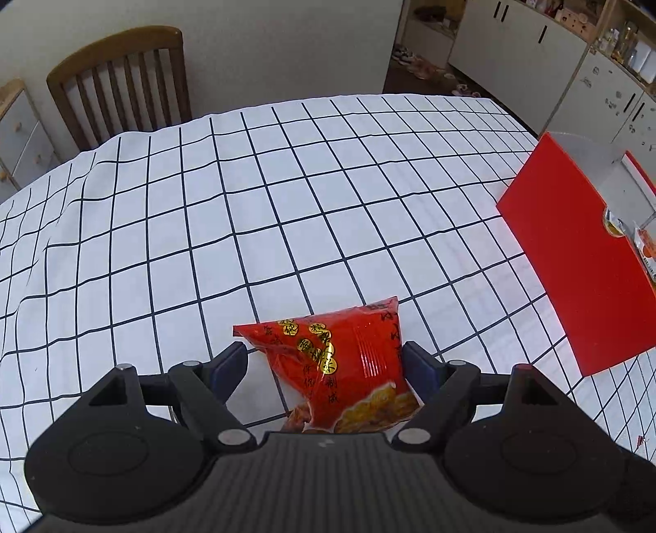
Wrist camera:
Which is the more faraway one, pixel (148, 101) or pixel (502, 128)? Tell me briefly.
Pixel (148, 101), by depth.
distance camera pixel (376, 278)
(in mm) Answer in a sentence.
It's roughly 234mm from the lens.
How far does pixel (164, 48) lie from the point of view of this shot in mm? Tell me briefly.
About 553mm from the camera.
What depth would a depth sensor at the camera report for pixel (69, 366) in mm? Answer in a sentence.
The camera is 169mm from pixel (69, 366).
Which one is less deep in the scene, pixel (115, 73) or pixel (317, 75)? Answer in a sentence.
Pretty sure it's pixel (115, 73).
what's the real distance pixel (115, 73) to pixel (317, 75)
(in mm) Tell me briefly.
Just about 705mm.
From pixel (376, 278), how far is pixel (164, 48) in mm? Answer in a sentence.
That's roughly 809mm.
